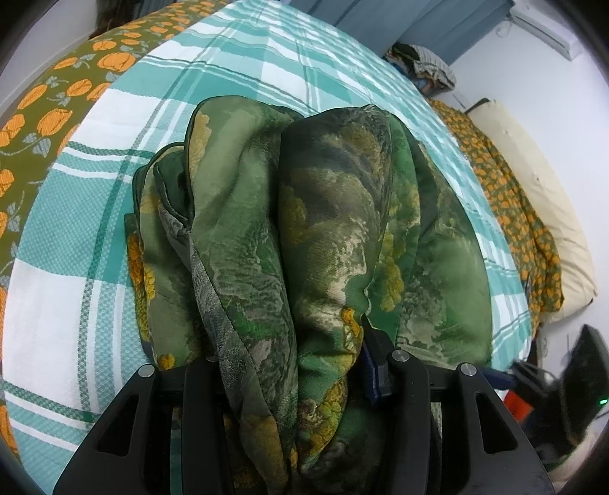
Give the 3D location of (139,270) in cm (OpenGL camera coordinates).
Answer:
(-7.8, -0.8, -9.3)

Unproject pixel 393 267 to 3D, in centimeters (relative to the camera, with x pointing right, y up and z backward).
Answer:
(4.4, -0.7, -10.9)

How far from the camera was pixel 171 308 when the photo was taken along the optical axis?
0.082 m

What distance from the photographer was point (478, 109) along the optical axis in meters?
1.230

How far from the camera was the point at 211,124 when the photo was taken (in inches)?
3.05

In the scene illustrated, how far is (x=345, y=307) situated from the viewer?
0.077 metres

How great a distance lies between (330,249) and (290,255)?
1.5cm

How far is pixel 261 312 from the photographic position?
2.75 inches

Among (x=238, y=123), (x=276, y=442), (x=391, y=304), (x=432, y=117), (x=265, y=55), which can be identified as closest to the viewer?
(x=276, y=442)

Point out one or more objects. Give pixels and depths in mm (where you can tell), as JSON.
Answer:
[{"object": "garment", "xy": [289, 228], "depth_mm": 85}, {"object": "cream pillow", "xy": [540, 213]}, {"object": "orange-flowered sheet", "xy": [45, 106]}, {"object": "plaid cover", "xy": [76, 304]}]

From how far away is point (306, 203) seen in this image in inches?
3.30

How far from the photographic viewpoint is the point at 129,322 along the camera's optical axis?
8.6 cm

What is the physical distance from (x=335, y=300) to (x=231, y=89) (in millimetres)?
225

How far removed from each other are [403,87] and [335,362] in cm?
136.1

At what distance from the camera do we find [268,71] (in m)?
0.239

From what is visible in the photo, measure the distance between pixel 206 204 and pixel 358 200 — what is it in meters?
0.055

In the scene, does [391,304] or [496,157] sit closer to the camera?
[391,304]

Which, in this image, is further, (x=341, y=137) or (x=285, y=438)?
(x=341, y=137)
